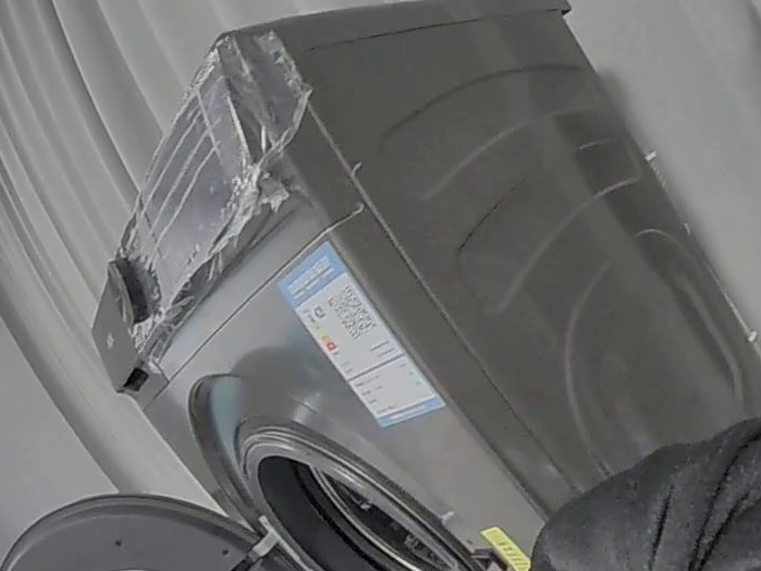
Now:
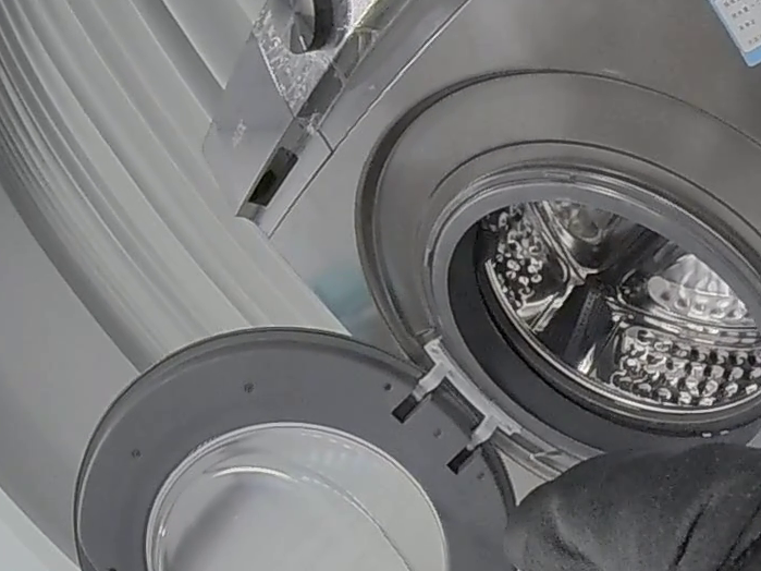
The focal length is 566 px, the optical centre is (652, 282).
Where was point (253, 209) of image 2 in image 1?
[128, 391]
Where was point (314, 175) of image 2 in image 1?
[159, 392]
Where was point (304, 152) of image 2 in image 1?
[151, 374]
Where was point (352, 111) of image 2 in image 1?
[175, 361]
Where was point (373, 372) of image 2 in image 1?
[215, 538]
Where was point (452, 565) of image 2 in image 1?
out of view
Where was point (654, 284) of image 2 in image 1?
hidden
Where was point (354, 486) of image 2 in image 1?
out of view
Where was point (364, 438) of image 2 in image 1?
out of view
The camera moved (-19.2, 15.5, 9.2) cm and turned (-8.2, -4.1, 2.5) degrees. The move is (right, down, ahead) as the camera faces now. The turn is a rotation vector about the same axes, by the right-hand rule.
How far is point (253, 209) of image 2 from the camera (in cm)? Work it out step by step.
Same point in image 1: (128, 391)
Lens distortion: too large to triangulate
Depth ~ 50.6 cm
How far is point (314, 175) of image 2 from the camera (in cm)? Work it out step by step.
Same point in image 1: (159, 392)
Lens distortion: too large to triangulate
Depth ~ 43.3 cm
